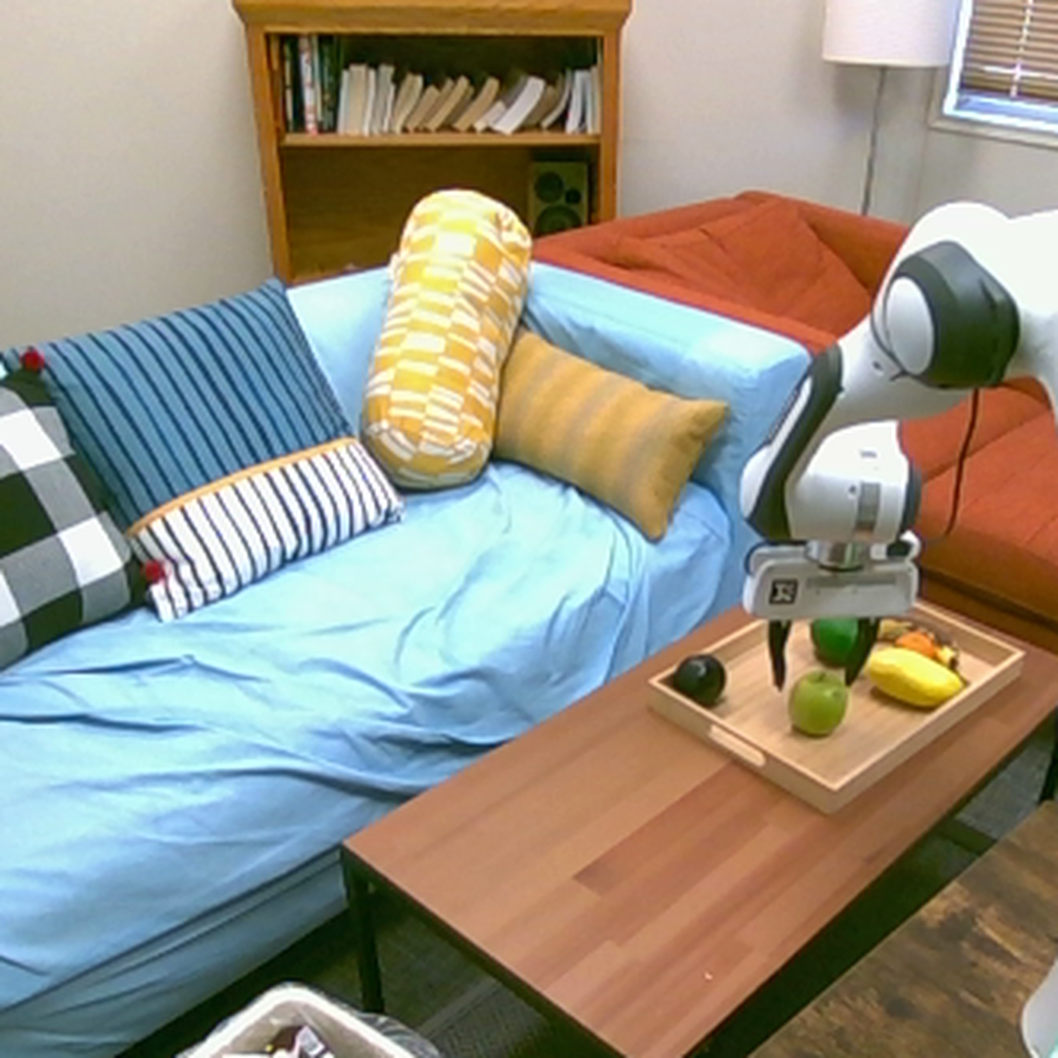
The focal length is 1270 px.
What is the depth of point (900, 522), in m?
1.262
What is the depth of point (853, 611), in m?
1.445
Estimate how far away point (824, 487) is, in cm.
124.5
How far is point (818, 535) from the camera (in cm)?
127.1
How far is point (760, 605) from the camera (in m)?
1.419
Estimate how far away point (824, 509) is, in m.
1.250
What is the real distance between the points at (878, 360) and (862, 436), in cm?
21.3
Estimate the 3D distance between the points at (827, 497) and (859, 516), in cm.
3.9
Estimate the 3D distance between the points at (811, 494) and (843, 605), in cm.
23.0
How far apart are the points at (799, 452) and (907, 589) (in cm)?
32.7
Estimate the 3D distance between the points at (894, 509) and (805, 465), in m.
0.121
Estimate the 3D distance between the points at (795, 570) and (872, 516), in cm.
16.2
